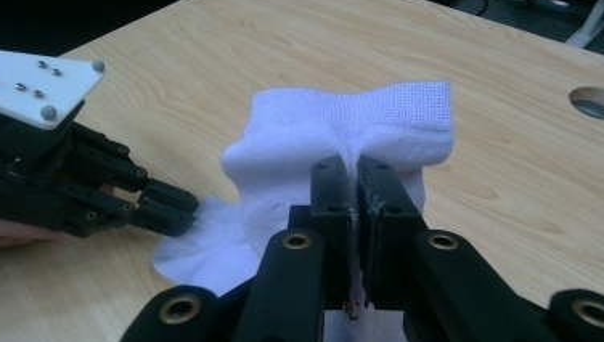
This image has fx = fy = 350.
closer to camera: the flat sock at 208,257 or pixel 445,248? -> pixel 445,248
How far does pixel 163,268 lie from the point of view of this shot, in metres? Leave out the unit. -> 0.259
Which one is closer to the lens, pixel 204,223 or pixel 212,53, in this image? -> pixel 204,223
please estimate depth for pixel 238,44
Measure in metres. Leave out the unit. -> 0.457
Tell me the distance from the viewpoint to pixel 561,171. Measure in metres. Leave out the unit. -> 0.283
What's the distance to pixel 440,108 from the camera position, in metres? Leave out the unit. -> 0.101
